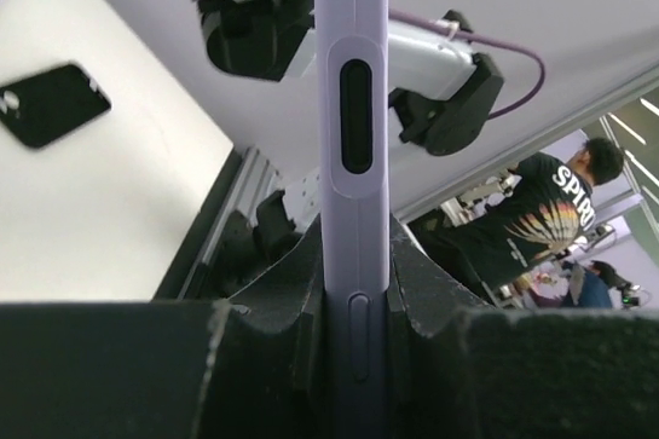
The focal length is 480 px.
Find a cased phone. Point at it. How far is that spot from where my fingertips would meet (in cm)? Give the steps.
Where the fingertips would meet: pixel (357, 217), depth ≈ 14.9 cm
Cased phone: pixel (41, 107), depth ≈ 52.0 cm
Forward = object depth - fingertip depth = 52.0 - 14.9 = 37.1 cm
Right of the fingertips ≈ -35.4 cm
Down from the fingertips ≈ -7.8 cm
Total distance = sqrt(forward^2 + right^2 + down^2) = sqrt(37.1^2 + (-35.4)^2 + (-7.8)^2) = 51.9 cm
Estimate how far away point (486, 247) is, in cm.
201.3
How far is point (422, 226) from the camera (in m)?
2.167
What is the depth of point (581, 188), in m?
2.017
